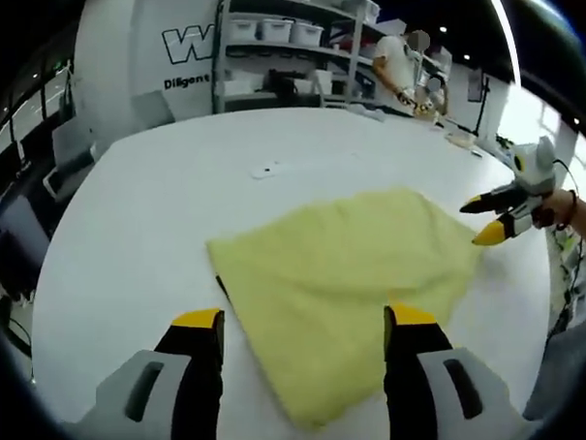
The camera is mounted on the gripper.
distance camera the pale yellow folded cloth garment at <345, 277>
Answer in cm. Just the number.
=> 19.5
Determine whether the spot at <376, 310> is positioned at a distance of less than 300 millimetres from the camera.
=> yep
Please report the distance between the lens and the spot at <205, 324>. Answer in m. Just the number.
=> 0.084
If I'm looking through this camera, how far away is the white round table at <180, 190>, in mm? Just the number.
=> 307
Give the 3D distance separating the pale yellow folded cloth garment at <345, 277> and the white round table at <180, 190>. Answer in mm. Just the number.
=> 286
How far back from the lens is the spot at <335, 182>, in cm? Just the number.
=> 34.9
